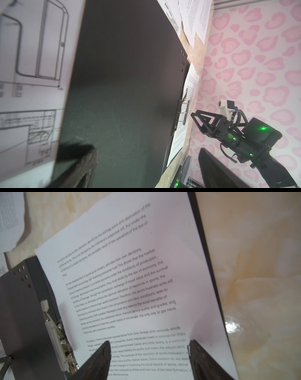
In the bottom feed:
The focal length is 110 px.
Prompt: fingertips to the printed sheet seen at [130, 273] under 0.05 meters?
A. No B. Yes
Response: A. No

